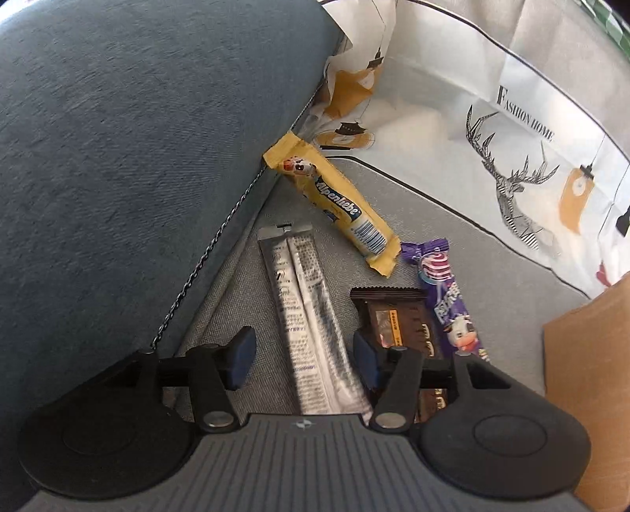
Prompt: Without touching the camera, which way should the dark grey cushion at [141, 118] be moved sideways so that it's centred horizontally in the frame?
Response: Right.

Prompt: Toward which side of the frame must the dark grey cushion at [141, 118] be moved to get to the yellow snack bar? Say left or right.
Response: Right.

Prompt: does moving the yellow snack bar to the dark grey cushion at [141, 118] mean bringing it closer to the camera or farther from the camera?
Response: Closer.

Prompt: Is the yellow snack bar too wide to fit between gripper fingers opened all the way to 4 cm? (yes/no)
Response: No.

